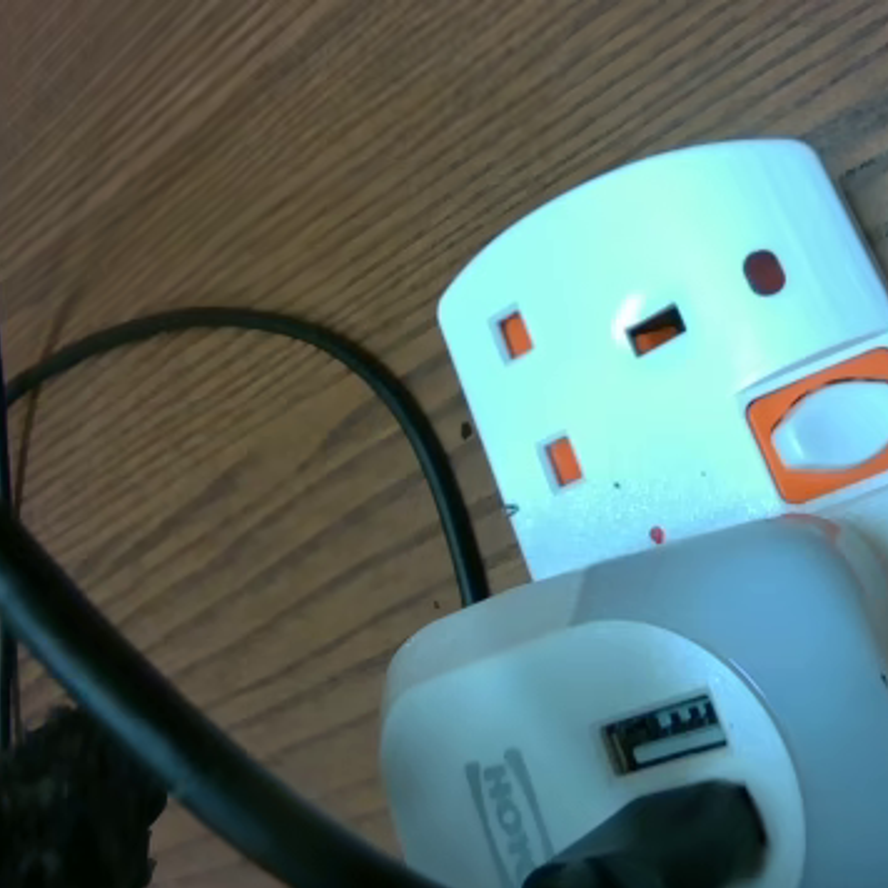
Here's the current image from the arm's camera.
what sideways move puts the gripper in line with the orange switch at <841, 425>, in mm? 37 millimetres to the right.
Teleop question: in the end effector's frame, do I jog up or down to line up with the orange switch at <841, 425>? Up.
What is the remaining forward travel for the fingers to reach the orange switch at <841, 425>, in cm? Approx. 2.7 centimetres.
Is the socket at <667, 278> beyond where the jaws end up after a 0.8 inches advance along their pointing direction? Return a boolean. True
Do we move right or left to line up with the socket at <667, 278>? Right.
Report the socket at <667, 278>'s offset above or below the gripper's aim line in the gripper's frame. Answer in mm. 44 millimetres up.
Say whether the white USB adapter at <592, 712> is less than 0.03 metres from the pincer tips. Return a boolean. True
